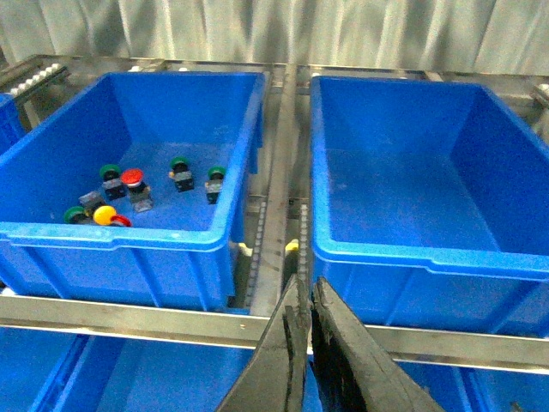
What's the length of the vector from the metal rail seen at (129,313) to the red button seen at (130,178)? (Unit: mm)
288mm
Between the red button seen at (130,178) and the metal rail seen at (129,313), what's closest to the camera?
The metal rail
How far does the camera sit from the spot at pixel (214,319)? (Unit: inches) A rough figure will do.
18in
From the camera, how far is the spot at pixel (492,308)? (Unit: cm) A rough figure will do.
41cm
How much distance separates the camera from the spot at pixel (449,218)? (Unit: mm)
639mm
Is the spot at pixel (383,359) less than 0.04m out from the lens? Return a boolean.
False
